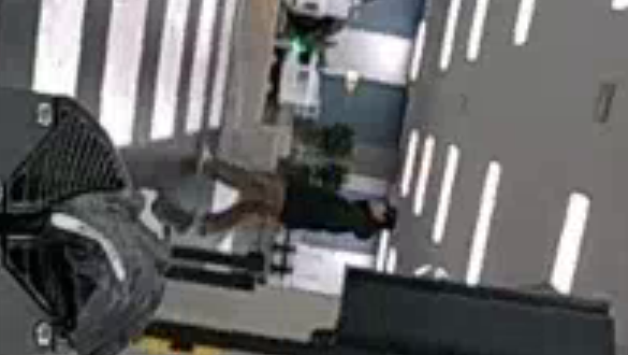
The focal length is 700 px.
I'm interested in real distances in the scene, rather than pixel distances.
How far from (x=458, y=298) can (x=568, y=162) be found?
3161mm

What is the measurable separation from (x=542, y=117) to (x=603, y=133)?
1.257 meters

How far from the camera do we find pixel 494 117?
683.0 centimetres

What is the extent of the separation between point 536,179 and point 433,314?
12.253 ft

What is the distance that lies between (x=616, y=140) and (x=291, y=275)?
7181 mm

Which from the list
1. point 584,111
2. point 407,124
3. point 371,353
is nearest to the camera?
point 371,353

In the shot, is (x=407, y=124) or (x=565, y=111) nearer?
(x=565, y=111)

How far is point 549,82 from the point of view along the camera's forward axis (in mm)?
5302

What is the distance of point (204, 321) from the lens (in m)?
2.470

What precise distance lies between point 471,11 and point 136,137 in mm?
5792

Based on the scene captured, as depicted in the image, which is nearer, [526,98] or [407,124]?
[526,98]

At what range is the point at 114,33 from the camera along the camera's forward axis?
3341 millimetres

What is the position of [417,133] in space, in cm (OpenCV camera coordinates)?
(153.7, -63.2, 1032.3)

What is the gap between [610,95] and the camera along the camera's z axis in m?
4.088

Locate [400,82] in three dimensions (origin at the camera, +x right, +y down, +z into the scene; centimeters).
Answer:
(134.2, -143.9, 1071.1)

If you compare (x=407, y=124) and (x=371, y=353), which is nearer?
(x=371, y=353)

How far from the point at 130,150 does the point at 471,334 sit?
256.6 cm

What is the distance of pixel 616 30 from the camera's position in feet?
13.644

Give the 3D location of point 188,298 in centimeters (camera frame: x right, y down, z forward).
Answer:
(-46.2, 45.1, 258.8)

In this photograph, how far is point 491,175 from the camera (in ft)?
21.673

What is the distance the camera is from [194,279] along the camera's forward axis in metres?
2.370

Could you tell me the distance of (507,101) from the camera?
21.223 feet

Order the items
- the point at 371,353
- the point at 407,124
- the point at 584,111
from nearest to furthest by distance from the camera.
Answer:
the point at 371,353 → the point at 584,111 → the point at 407,124
